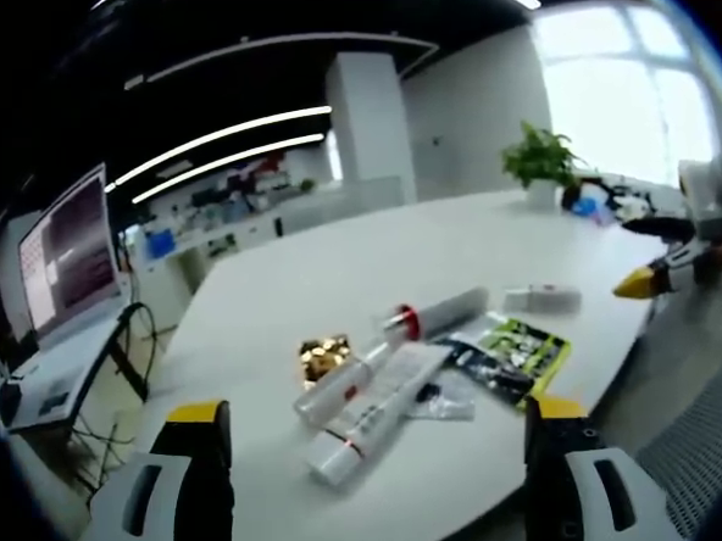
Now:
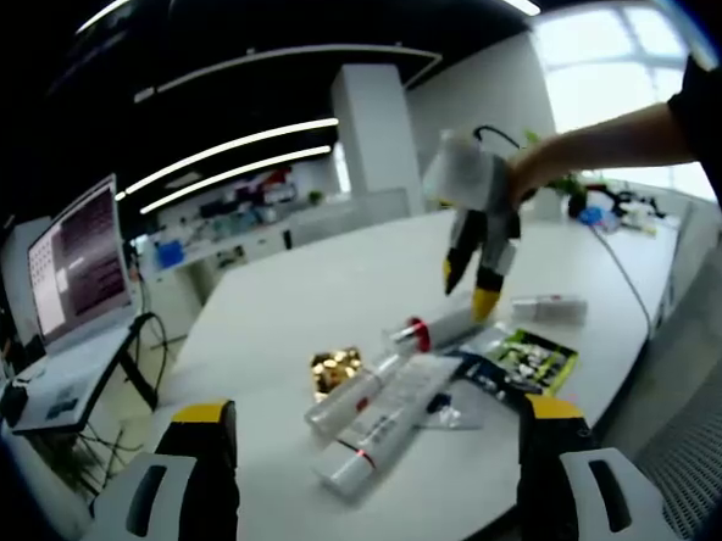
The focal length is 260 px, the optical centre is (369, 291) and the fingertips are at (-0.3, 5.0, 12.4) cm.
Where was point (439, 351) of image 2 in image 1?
[429, 339]
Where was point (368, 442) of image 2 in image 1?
[356, 432]
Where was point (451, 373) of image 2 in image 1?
[441, 362]
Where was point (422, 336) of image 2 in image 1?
[412, 324]
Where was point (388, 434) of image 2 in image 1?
[376, 424]
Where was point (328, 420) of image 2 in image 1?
[316, 410]
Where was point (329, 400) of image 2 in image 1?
[318, 388]
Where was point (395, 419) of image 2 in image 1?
[384, 409]
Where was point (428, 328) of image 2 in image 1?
[418, 316]
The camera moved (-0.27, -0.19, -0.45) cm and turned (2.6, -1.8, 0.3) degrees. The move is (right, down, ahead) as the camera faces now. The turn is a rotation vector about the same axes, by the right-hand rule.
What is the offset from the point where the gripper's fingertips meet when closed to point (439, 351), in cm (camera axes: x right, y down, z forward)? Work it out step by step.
Same point in image 1: (429, 339)
Lens distortion: small
With the camera's turn undone = (429, 339) rotated by (-2.6, 1.8, -0.3) degrees = (439, 351)
Disparity in x = 439 - 439 = 0 px, too small to triangulate
Estimated depth ≈ 30.5 cm
Right of the camera ≈ 8.6 cm
Down from the camera ≈ 7.3 cm
From the fingertips = (right, down, depth) - fingertips = (8.6, 7.3, 30.5) - (-0.3, 5.0, 12.4) = (8.9, 2.3, 18.1) cm
Would the fingertips close on that exact spot? no
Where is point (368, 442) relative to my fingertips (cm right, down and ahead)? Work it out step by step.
Same point in image 1: (356, 432)
Lens distortion: too large to triangulate
Estimated depth ≈ 17.8 cm
Right of the camera ≈ -0.1 cm
Down from the camera ≈ 11.8 cm
From the fingertips = (right, down, depth) - fingertips = (-0.1, 11.8, 17.8) - (-0.3, 5.0, 12.4) = (0.2, 6.8, 5.4) cm
Would the fingertips close on that exact spot? no
